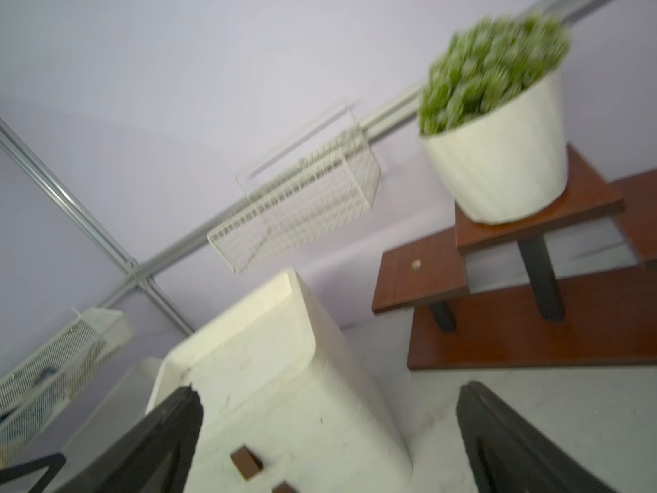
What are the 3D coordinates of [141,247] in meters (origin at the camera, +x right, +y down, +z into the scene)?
(-0.501, 0.001, 0.736)

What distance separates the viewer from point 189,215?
648 mm

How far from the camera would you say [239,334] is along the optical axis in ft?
1.49

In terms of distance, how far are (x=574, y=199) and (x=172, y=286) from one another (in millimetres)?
884

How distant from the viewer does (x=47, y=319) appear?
0.60m

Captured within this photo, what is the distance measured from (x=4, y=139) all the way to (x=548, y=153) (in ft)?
3.40

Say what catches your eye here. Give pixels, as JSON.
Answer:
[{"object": "wire basket", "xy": [299, 213]}]

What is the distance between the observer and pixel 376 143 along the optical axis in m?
0.47

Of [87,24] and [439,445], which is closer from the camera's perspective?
[439,445]

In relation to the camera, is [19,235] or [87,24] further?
[19,235]

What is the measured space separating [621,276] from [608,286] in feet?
0.08

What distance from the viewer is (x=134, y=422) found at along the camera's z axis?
22.99 inches

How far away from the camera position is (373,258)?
0.59 m

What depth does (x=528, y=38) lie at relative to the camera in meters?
0.26

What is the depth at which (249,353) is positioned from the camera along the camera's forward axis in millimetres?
396

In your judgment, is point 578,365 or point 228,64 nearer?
point 578,365

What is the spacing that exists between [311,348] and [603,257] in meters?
0.52

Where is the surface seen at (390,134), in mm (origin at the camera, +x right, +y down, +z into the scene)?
(104, -176, 462)
